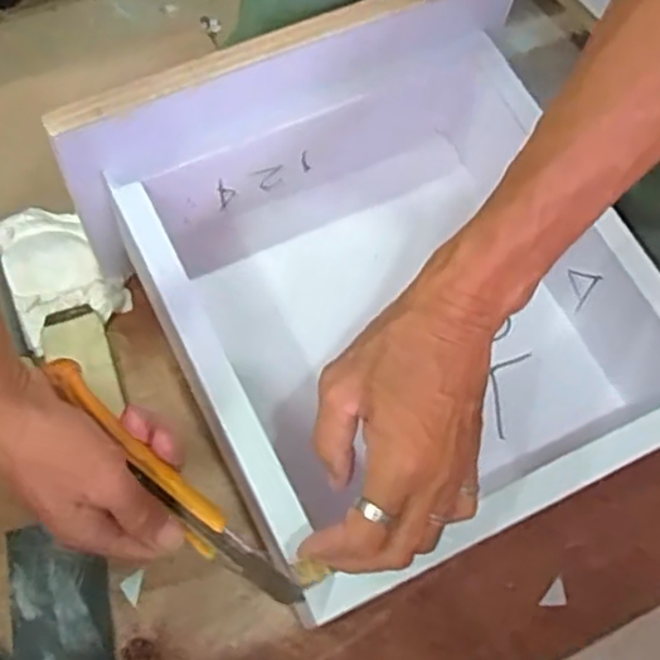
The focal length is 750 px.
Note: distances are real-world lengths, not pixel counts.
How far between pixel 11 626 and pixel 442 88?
21.04 inches

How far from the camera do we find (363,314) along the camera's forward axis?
0.57 meters

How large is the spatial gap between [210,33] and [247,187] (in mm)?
947

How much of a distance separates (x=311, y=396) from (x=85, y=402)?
18.7 cm

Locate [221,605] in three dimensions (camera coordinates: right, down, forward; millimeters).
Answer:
(-75, 190, 505)

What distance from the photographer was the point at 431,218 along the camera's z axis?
609mm

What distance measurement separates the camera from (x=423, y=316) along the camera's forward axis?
1.159 feet

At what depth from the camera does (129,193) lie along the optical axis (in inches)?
19.68

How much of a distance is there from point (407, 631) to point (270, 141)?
1.204ft

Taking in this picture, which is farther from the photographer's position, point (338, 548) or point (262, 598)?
point (262, 598)

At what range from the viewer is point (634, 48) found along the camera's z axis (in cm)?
31.2

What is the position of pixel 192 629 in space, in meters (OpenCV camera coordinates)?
(-0.094, 0.204, 0.496)

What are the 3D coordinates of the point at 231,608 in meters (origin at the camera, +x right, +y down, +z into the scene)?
(-0.068, 0.192, 0.504)

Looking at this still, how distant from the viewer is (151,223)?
1.633ft

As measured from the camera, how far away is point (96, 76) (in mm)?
1373

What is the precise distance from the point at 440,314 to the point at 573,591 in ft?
0.90

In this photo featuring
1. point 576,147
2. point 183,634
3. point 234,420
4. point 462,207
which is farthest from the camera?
point 462,207

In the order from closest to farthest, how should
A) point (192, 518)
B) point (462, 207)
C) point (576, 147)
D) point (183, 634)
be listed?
point (576, 147), point (192, 518), point (183, 634), point (462, 207)

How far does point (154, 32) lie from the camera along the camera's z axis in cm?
145.4

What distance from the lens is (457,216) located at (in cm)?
60.2

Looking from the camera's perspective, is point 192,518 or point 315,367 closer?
point 192,518

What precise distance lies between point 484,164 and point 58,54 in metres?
1.05

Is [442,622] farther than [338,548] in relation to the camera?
Yes
